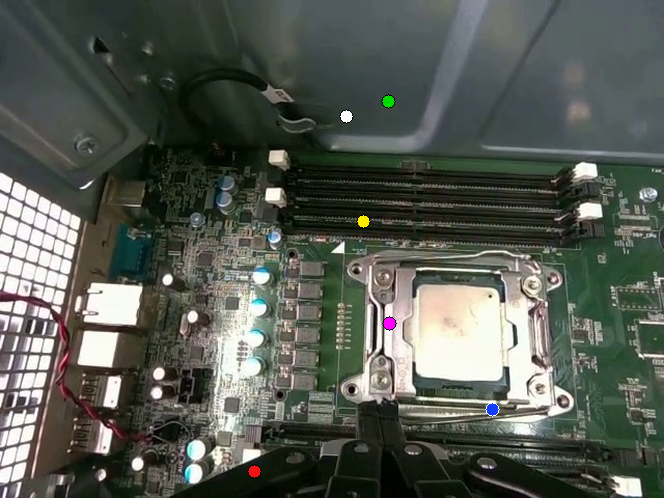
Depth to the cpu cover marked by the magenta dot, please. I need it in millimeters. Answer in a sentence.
Measured from the camera, the cpu cover marked by the magenta dot is 188 mm away.

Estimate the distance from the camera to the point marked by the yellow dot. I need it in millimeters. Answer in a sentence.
In camera coordinates, the point marked by the yellow dot has a depth of 206 mm.

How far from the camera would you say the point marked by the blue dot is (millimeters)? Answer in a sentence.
The range from the camera to the point marked by the blue dot is 181 mm.

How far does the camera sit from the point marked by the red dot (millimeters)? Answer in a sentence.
As far as I can tell, the point marked by the red dot is 94 mm from the camera.

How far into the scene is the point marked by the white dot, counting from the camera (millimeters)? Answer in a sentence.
The depth of the point marked by the white dot is 196 mm.

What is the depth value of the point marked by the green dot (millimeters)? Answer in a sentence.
Relative to the camera, the point marked by the green dot sits at a depth of 182 mm.

